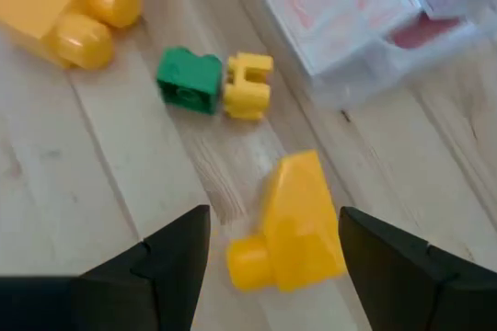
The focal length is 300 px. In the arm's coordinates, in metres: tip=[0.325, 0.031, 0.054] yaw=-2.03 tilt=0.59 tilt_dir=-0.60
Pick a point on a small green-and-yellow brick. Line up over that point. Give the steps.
Small green-and-yellow brick: pixel (213, 81)
Going straight down, the gripper lands at: (260, 222)
Offset right in the image ~ -0.026 m
Offset up in the image ~ 0.072 m
Image right, in the arm's axes = (cos(yaw), sin(yaw)) = (cos(-2.03), sin(-2.03)) = (-0.443, -0.896)
Image up, in the arm's axes = (-sin(yaw), cos(yaw)) = (0.896, -0.443)
Move = offset right * image right + offset up * image up = -0.026 * (-0.443, -0.896) + 0.072 * (0.896, -0.443) = (0.076, -0.009) m
New position = tip + move = (0.325, 0.031) + (0.076, -0.009) = (0.401, 0.022) m
Length of the move = sqrt(0.076**2 + (-0.009)**2) = 0.077 m
Lined up before moving (within 0.02 m)? 0.077 >= 0.02, so no
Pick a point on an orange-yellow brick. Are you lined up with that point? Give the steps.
Orange-yellow brick: pixel (294, 228)
Going straight down, the gripper lands at: (260, 222)
Offset right in the image ~ 0.016 m
Offset up in the image ~ -0.003 m
Image right, in the arm's axes = (cos(yaw), sin(yaw)) = (cos(-2.03), sin(-2.03)) = (-0.443, -0.896)
Image up, in the arm's axes = (-sin(yaw), cos(yaw)) = (0.896, -0.443)
Move = offset right * image right + offset up * image up = 0.016 * (-0.443, -0.896) + (-0.003) * (0.896, -0.443) = (-0.010, -0.013) m
New position = tip + move = (0.325, 0.031) + (-0.010, -0.013) = (0.315, 0.018) m
Length of the move = sqrt((-0.010)**2 + (-0.013)**2) = 0.016 m
Lined up (within 0.02 m)? 0.016 < 0.02, so yes
